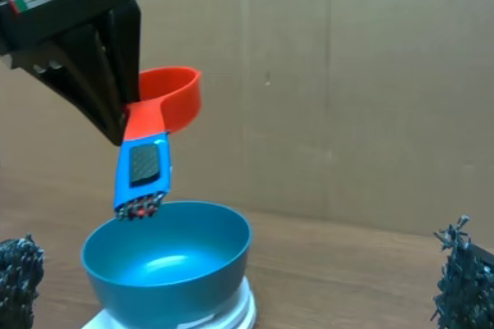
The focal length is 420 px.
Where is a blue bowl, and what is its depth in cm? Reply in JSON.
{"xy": [165, 260], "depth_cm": 47.8}
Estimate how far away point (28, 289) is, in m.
0.090
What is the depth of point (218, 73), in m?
0.700
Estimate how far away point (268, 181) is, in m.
0.698
